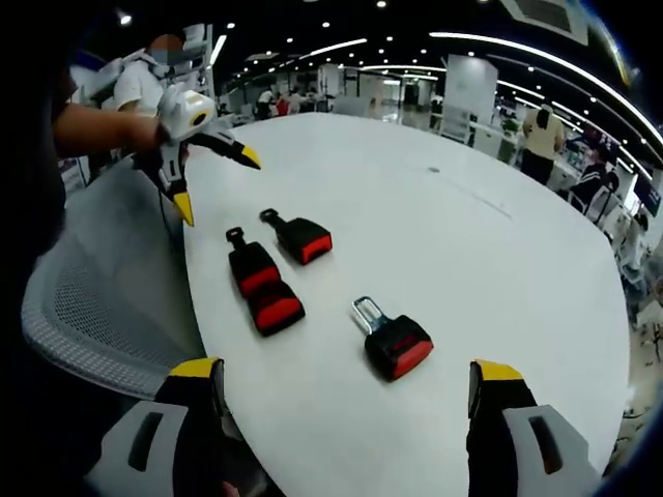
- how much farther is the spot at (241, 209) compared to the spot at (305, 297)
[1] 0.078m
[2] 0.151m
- 2
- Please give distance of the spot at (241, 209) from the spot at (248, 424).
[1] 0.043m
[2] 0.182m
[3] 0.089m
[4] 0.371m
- 4
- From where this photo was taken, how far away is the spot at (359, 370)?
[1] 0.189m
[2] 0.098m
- 1
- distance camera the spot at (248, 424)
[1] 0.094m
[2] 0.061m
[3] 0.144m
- 3
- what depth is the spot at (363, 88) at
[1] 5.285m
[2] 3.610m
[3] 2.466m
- 2
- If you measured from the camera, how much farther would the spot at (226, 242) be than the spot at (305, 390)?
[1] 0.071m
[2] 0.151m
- 2
